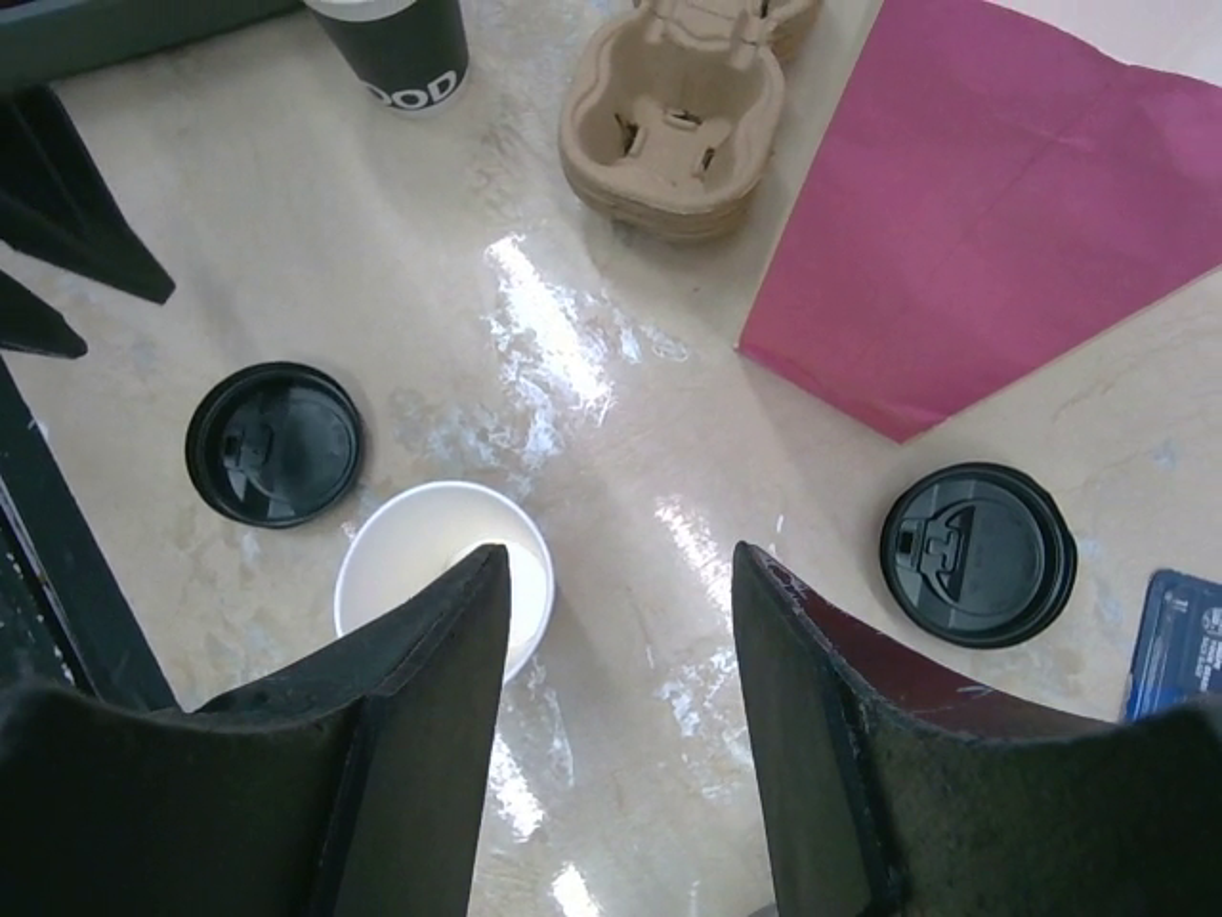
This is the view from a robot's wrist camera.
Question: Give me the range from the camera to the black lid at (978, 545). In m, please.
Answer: 0.380m

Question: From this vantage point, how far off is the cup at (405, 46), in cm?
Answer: 38.7cm

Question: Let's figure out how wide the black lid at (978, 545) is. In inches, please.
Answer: 3.6in

